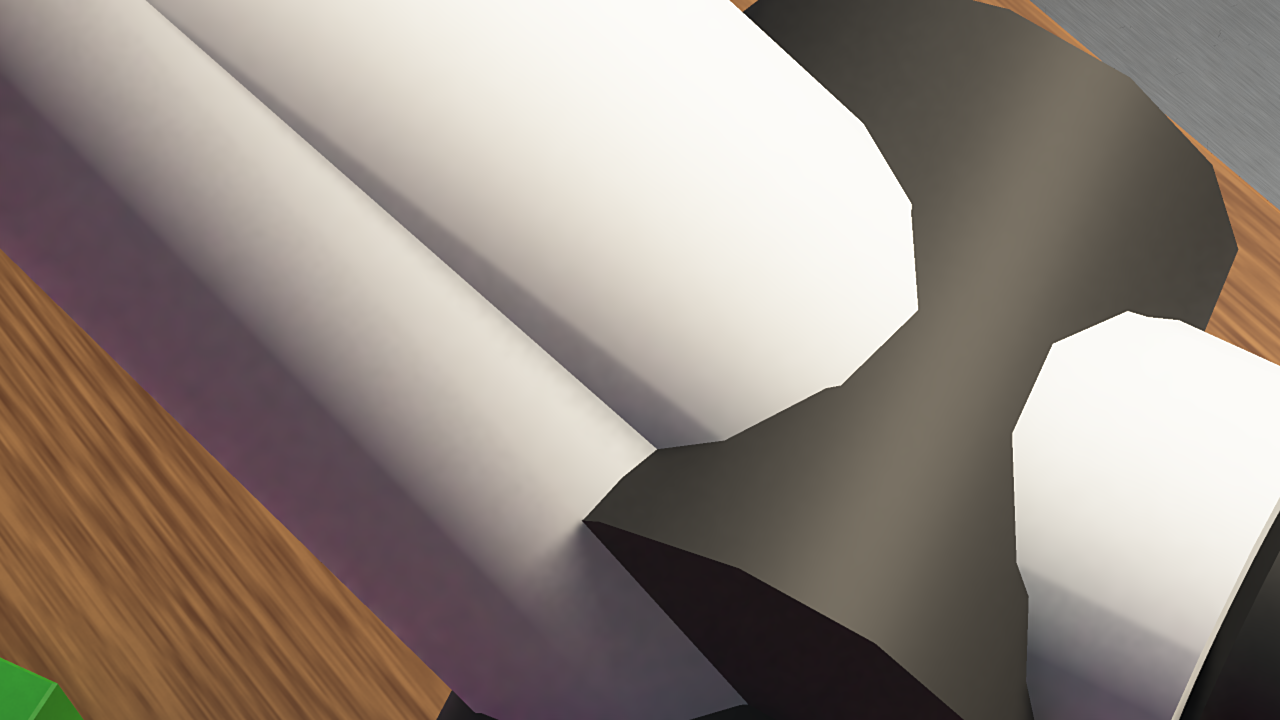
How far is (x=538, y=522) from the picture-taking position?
39.4 cm

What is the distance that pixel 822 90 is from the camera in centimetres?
41.6

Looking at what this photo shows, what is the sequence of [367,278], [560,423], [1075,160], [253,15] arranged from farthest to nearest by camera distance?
1. [1075,160]
2. [560,423]
3. [367,278]
4. [253,15]

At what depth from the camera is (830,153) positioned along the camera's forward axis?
40.1 cm

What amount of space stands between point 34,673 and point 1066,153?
13.76 inches

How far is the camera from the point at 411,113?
35.2 cm

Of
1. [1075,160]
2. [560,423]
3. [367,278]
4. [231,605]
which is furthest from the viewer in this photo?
[231,605]

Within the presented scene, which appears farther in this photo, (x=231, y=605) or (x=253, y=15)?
(x=231, y=605)

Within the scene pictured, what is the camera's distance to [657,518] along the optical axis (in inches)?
15.43

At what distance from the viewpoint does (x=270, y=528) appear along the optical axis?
28.35 inches

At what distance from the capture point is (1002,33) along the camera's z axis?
16.94 inches

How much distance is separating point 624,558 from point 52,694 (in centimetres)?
31.5

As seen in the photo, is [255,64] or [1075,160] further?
[1075,160]

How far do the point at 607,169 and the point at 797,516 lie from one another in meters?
0.059

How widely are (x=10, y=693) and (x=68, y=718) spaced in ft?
0.058

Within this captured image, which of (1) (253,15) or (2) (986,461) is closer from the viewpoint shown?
(1) (253,15)

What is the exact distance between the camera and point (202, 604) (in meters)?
0.711

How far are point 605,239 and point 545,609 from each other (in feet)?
0.205

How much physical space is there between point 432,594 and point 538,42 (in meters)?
0.090

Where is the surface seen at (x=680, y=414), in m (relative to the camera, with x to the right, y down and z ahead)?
(0.006, 0.008, 0.393)

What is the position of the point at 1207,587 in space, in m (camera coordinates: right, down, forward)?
(0.082, 0.033, 0.398)

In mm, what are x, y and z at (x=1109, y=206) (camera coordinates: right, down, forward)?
(72, -24, 427)

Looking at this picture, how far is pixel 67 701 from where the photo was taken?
0.684m
